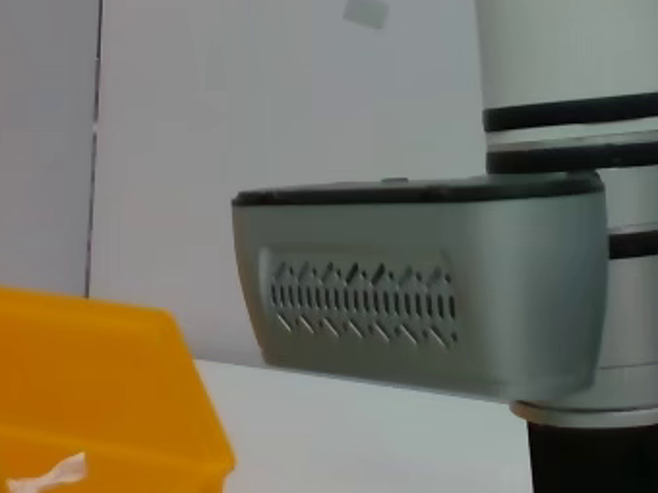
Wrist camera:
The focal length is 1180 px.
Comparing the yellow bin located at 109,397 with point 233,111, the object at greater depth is point 233,111.
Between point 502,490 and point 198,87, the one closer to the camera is point 502,490.
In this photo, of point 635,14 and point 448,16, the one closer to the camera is point 635,14.
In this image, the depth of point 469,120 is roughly 0.841 m.
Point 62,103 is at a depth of 0.880 m.
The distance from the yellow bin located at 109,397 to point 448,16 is 0.427 m.
